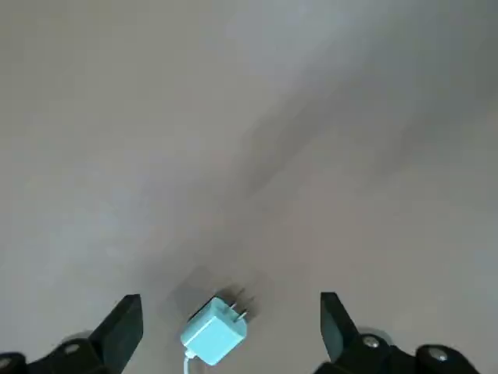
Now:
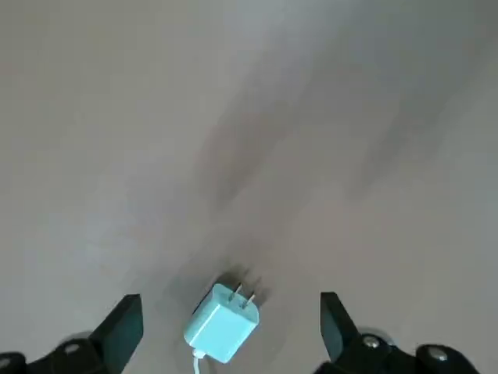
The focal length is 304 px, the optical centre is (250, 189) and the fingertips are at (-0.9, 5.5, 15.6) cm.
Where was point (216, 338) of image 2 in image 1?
[209, 344]
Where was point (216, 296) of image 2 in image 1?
[213, 308]
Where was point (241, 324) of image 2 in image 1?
[231, 335]
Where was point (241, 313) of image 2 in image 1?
[232, 326]
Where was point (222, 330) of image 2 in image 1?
[214, 338]
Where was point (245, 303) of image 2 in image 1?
[236, 318]
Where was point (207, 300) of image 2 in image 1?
[204, 310]
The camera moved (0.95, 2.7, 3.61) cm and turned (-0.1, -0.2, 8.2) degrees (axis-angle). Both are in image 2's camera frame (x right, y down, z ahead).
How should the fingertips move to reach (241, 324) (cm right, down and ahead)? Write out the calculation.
Match in image 1: (231, 335)
Lens distortion: small
Corrected for the turn = (231, 335) rotated by (0.1, 0.2, -8.2) degrees = (253, 335)
Parallax in x = 253 - 241 = 12 px
Pixels from centre = 253 - 250 = 3 px
Depth = (focal length × move right - pixels from centre × move ahead) / parallax = (304 × 0.95 - 3 × 3.61) / 12 = (288.8 - 10.83) / 12 = 277.97 / 12 = 23.2 cm
Right of the camera = (x - centre x) × depth / focal length = (241 - 250) × 23.2 / 304 = -0.7 cm
Down from the camera = (y - centre y) × depth / focal length = (324 - 189) × 23.2 / 304 = 10.3 cm
Offset = (right, down, depth) - fingertips = (-0.7, 10.3, 23.2) - (-0.9, 5.5, 15.6) = (0.2, 4.8, 7.6) cm
Between the fingers? no
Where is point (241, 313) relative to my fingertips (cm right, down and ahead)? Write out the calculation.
Match in image 1: (232, 326)
Lens distortion: small, but the point shifts too little to triangulate reliably
Depth ≈ 22.6 cm
Right of the camera = (x - centre x) × depth / focal length = (241 - 250) × 22.6 / 304 = -0.7 cm
Down from the camera = (y - centre y) × depth / focal length = (313 - 189) × 22.6 / 304 = 9.2 cm
Offset = (right, down, depth) - fingertips = (-0.7, 9.2, 22.6) - (-0.9, 5.5, 15.6) = (0.2, 3.7, 7.0) cm
Between the fingers? no
